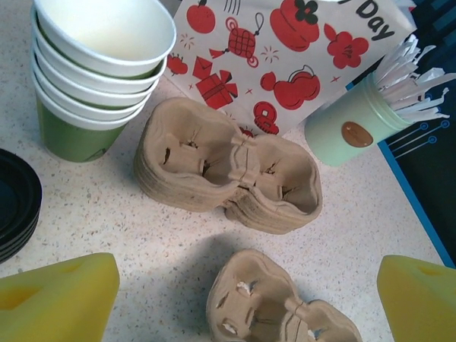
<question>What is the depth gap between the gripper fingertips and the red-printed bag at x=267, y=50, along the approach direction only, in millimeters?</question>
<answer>About 305 mm, forward only.</answer>
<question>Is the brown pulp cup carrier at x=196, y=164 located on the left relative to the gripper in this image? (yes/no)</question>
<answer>Yes</answer>
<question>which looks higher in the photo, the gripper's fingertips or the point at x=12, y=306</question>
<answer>The gripper's fingertips are higher in the photo.</answer>
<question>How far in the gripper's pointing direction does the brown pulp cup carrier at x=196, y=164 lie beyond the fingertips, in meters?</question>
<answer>Approx. 0.224 m.</answer>
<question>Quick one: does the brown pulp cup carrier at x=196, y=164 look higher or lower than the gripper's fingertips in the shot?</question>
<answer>The brown pulp cup carrier at x=196, y=164 is higher in the shot.</answer>
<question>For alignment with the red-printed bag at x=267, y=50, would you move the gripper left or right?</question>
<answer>Going by the photo, right.</answer>
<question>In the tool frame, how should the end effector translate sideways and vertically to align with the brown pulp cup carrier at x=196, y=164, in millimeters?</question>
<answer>Move 57 mm to the left and 81 mm down.</answer>
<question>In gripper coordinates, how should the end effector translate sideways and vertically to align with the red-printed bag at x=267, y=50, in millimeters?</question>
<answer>To line the gripper up with the red-printed bag at x=267, y=50 in its own frame, it should move 22 mm to the right and 30 mm up.</answer>
